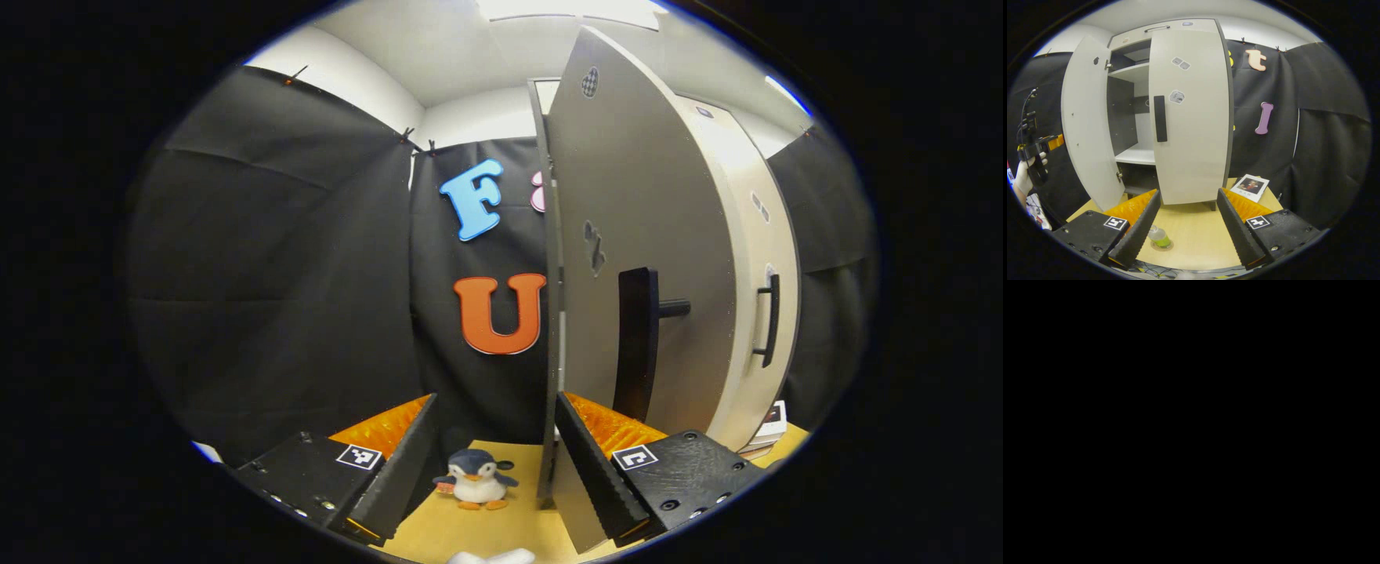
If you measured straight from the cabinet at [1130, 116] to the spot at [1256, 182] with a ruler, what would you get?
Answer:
roughly 0.850 m
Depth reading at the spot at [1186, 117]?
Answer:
roughly 0.386 m
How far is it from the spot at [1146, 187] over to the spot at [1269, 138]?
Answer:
roughly 1.015 m
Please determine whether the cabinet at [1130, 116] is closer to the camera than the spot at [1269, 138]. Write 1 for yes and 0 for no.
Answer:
1
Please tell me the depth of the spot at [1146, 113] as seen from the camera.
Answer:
roughly 0.691 m
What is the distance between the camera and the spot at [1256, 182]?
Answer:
roughly 0.628 m
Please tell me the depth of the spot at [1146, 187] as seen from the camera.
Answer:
roughly 0.602 m
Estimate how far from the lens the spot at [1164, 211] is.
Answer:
roughly 0.564 m
